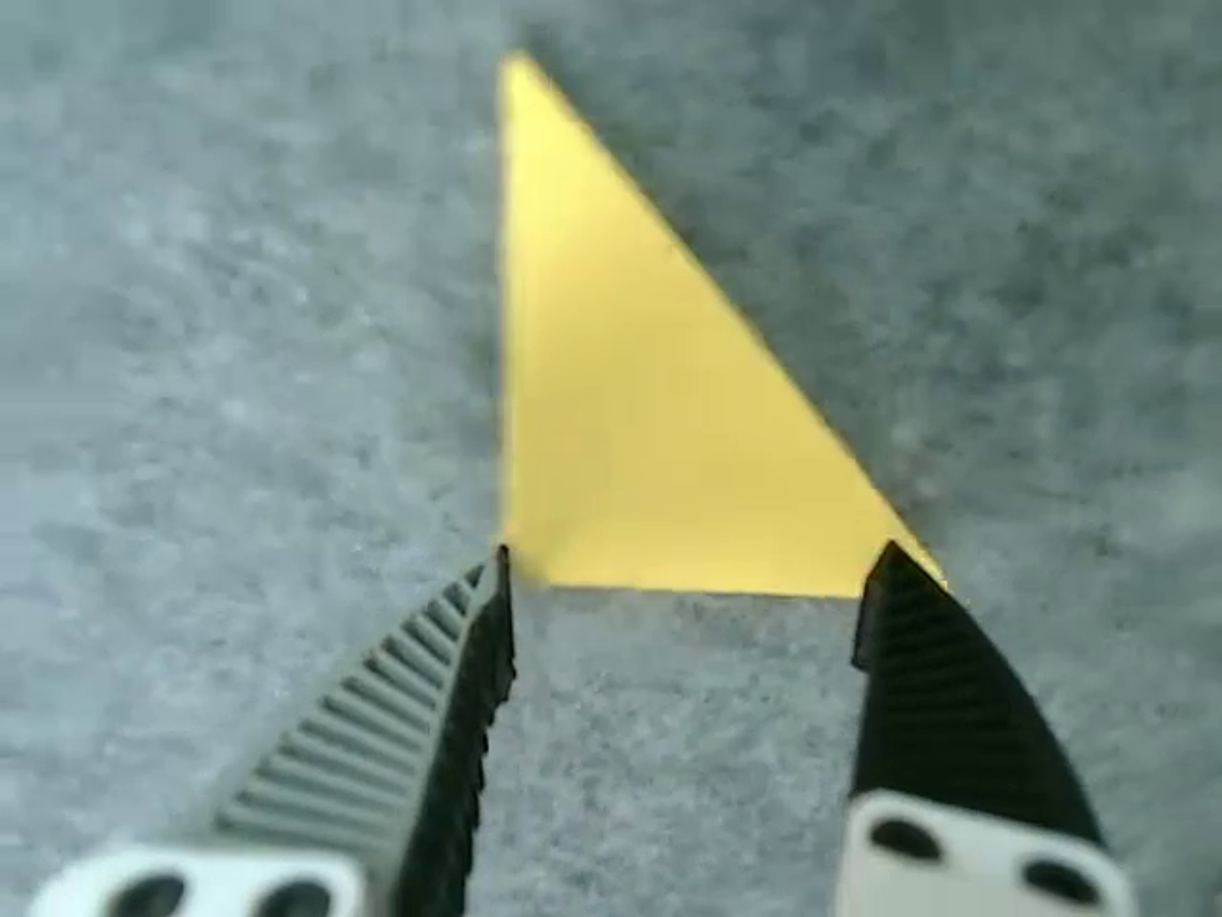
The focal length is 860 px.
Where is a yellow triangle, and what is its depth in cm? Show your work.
Location: (608, 333)
Edges: (505, 491), (734, 310)
Size in pixels = √((734 - 505)² + (491 - 310)²) = 292 px
True size ≈ 4.1 cm
Depth = focal length · true size / size in pixels = 860 · 4.1 / 292 = 12.1 cm
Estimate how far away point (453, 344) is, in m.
0.113
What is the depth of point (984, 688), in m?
0.092
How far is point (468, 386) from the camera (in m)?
0.116
